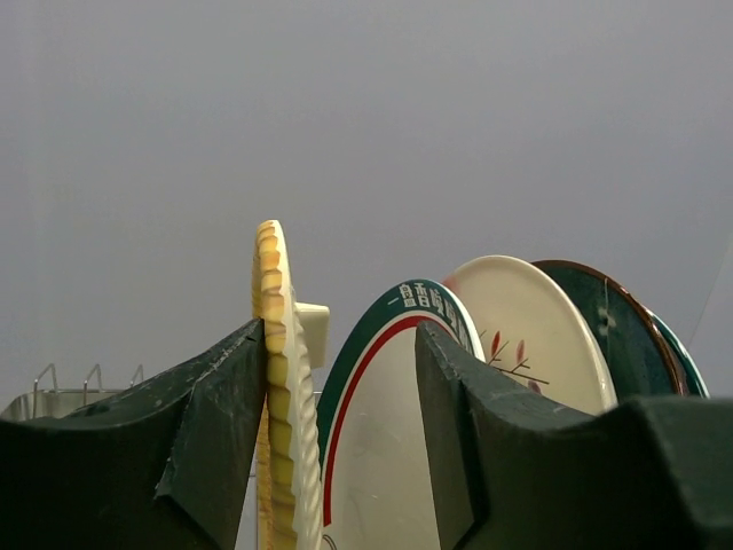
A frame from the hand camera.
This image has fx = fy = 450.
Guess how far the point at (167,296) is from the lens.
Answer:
around 0.453 m
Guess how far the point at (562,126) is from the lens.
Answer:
around 0.491 m
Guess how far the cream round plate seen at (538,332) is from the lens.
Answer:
around 0.211 m
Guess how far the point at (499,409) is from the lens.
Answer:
around 0.075 m
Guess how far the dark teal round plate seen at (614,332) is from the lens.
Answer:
around 0.219 m
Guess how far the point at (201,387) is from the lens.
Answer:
around 0.088 m
